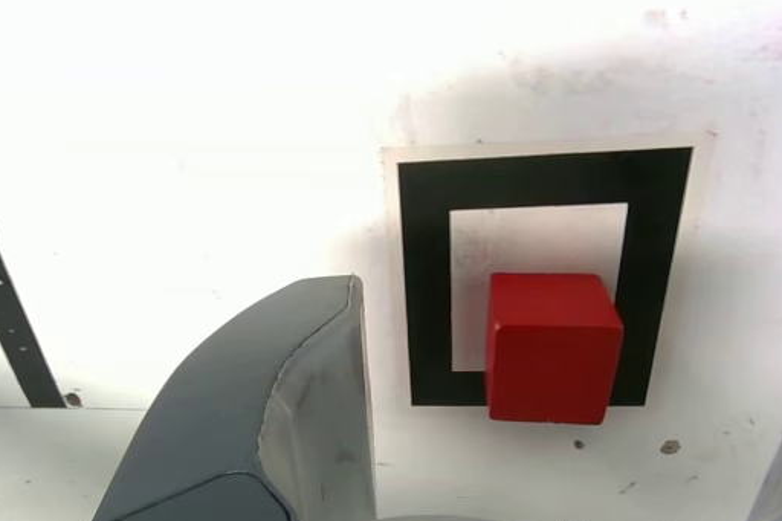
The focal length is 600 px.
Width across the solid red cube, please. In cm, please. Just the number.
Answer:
4.1
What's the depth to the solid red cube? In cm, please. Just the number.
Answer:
18.9
